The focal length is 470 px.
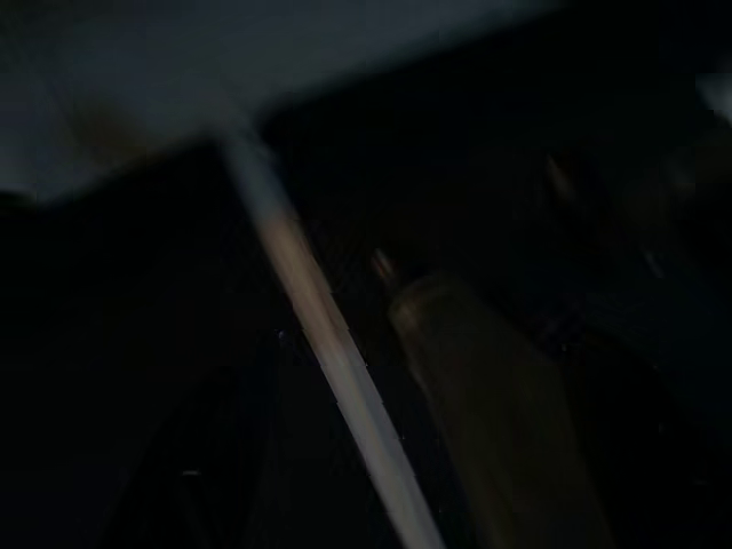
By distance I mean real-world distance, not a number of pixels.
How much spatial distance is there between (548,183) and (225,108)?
1.543 feet

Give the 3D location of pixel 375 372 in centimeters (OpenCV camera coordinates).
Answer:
(0.7, 15.2, 71.4)

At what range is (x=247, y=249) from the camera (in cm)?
68.0

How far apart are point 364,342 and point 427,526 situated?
346 mm

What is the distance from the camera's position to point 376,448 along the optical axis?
74.7 cm

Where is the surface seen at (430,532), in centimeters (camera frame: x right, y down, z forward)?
(10.0, 43.8, 77.8)

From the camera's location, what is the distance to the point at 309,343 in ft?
2.313

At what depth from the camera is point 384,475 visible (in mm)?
755

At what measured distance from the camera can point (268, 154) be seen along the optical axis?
2.157 ft

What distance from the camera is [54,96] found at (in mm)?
653

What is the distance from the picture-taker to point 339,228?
2.216ft

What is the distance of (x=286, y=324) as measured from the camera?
0.699m

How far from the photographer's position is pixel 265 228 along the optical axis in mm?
675

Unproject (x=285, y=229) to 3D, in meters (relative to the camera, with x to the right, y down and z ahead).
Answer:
(-0.125, -0.064, 0.675)

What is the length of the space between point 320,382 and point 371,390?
0.260ft

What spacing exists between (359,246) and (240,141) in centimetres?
22.5

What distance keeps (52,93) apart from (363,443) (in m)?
0.693

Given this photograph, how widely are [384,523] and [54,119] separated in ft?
2.640
